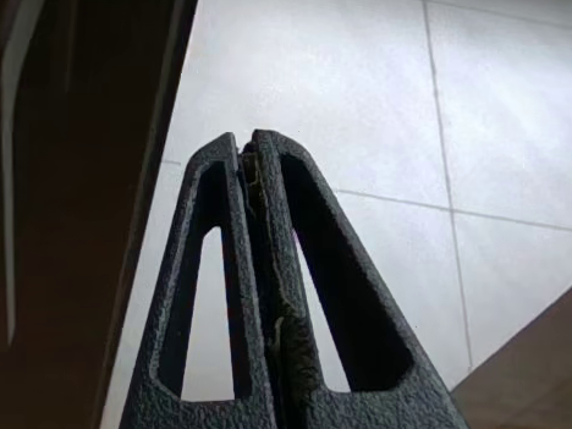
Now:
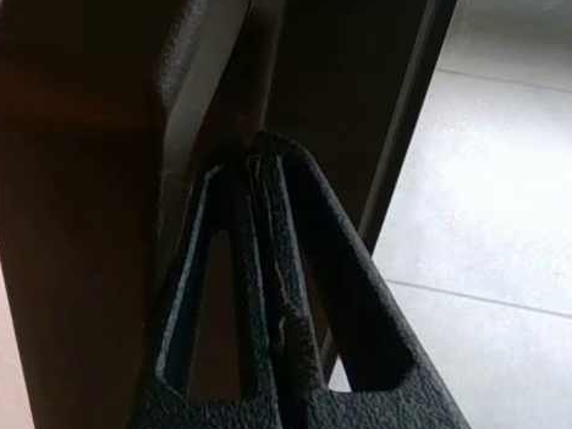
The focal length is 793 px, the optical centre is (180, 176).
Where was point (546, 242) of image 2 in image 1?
[327, 126]
